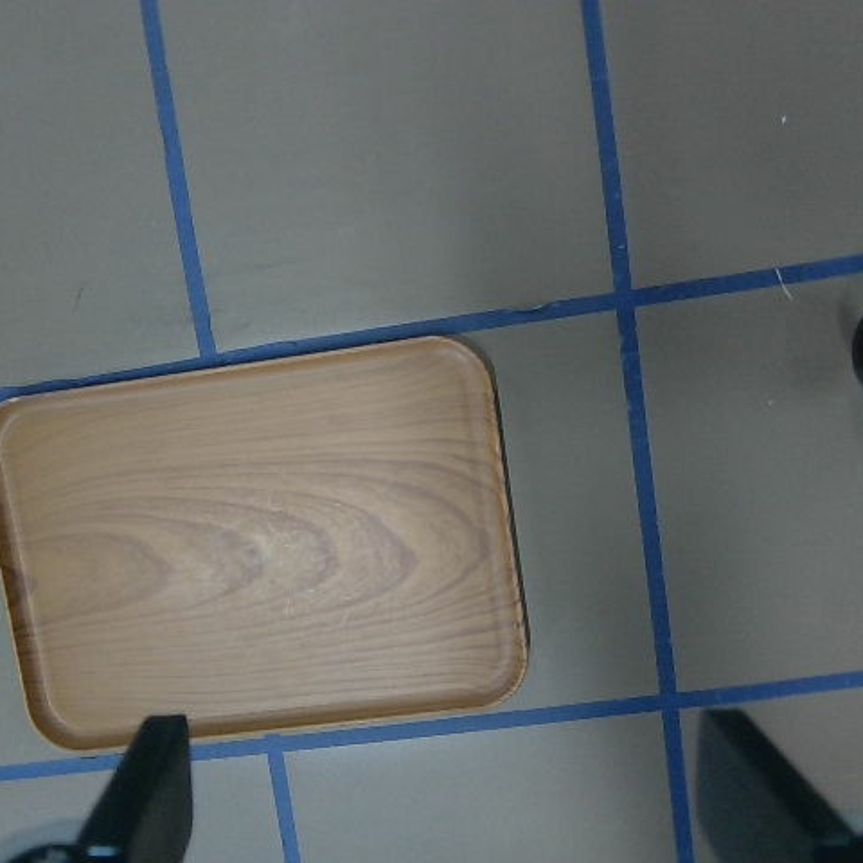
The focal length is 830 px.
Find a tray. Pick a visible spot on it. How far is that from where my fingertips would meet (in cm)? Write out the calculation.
Where the fingertips would meet: at (437, 732), depth ≈ 16.0 cm
Tray: at (263, 547), depth ≈ 50.1 cm
Forward = object depth − fingertip depth = 50.1 − 16.0 = 34.1 cm
Right of the fingertips ≈ -8.0 cm
Down from the fingertips ≈ 1.2 cm
Straight-line distance = √(forward² + right² + down²) = √(34.1² + (-8.0)² + 1.2²) = 35.0 cm
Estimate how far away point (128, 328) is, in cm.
49.3
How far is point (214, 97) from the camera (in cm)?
47.4
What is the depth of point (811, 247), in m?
0.462
